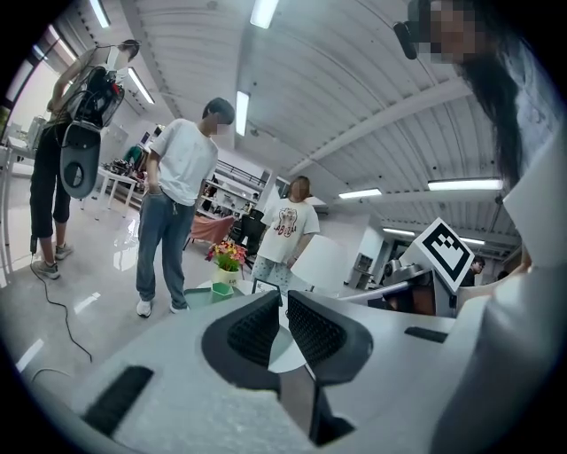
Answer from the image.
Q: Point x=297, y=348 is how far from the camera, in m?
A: Estimated at 0.332 m.
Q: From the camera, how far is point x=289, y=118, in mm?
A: I'd say 2022 mm.
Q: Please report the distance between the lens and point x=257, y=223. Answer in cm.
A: The depth is 227.0 cm.
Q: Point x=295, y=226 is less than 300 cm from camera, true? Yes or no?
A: Yes
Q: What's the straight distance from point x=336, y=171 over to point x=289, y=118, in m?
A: It comes to 1.703 m.
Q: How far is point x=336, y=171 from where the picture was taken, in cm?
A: About 307.1 cm from the camera.
